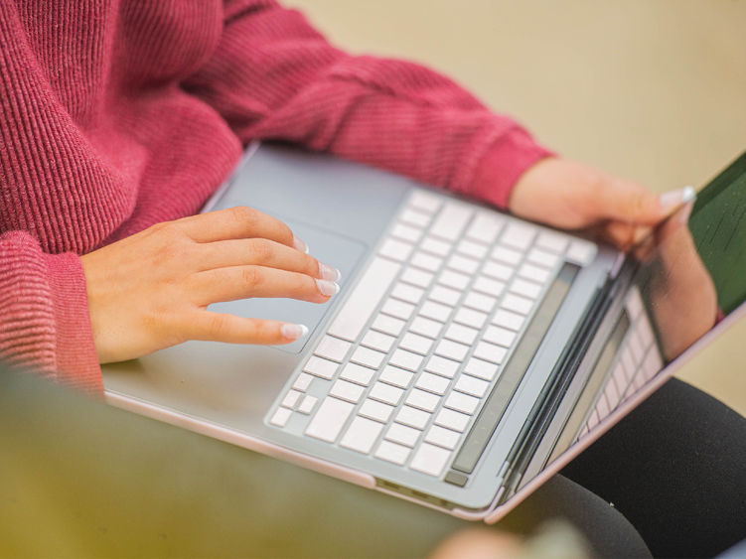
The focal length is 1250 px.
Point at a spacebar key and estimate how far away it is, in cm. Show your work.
Location: (364, 299)
Endpoints: (338, 337), (389, 260)
Size in pixels = √((389 - 338)² + (337 - 260)²) = 92 px
Actual size ≈ 6.2 cm
Depth = focal length · actual size / size in pixels = 1250 · 6.2 / 92 = 84.2 cm
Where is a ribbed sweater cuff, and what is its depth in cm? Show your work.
Location: (73, 325)
Endpoints: (61, 254), (83, 389)
Size in pixels = √((83 - 61)² + (389 - 254)²) = 137 px
Actual size ≈ 8.3 cm
Depth = focal length · actual size / size in pixels = 1250 · 8.3 / 137 = 75.7 cm
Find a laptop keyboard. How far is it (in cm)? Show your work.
Location: (425, 333)
Endpoints: (330, 443), (523, 222)
Size in pixels = √((523 - 330)² + (443 - 222)²) = 293 px
Actual size ≈ 19.3 cm
Depth = focal length · actual size / size in pixels = 1250 · 19.3 / 293 = 82.3 cm
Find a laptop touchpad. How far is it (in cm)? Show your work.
Location: (301, 309)
Endpoints: (249, 317), (355, 239)
Size in pixels = √((355 - 249)² + (317 - 239)²) = 132 px
Actual size ≈ 9.1 cm
Depth = focal length · actual size / size in pixels = 1250 · 9.1 / 132 = 86.2 cm
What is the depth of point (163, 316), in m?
0.765
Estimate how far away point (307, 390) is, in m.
0.775
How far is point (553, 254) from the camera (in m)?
0.893
